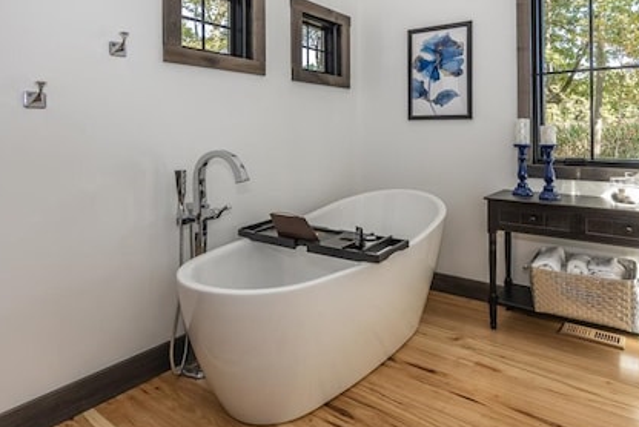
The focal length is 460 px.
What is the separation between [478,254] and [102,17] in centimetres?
251

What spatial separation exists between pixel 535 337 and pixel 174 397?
191 cm

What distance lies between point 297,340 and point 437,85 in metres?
2.15

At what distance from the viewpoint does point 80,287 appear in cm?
209

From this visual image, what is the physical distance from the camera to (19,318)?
1.92 meters

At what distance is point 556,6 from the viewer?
2.62m

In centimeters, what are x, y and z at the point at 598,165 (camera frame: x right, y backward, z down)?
(165, -251, -29)

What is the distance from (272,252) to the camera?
100 inches

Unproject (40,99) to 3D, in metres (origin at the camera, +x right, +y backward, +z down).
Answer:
(-1.05, -1.90, -0.44)

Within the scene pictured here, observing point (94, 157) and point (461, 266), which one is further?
point (461, 266)

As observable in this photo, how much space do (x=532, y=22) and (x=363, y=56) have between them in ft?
4.23

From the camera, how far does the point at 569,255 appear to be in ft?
8.37

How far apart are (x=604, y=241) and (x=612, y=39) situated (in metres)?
1.21

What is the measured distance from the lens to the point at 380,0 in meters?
3.41

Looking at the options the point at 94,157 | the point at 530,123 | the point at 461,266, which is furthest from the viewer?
the point at 461,266

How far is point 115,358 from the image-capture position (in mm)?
2223

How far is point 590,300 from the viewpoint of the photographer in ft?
7.14

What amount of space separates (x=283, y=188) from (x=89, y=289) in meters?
1.25

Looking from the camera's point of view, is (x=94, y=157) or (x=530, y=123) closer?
(x=94, y=157)

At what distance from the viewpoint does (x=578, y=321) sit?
223 cm

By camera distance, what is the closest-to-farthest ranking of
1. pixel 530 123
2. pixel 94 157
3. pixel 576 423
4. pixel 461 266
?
pixel 576 423 → pixel 94 157 → pixel 530 123 → pixel 461 266

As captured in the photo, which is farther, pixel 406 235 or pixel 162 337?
pixel 406 235

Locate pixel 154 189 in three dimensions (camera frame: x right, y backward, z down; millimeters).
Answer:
(-772, -2315, -116)
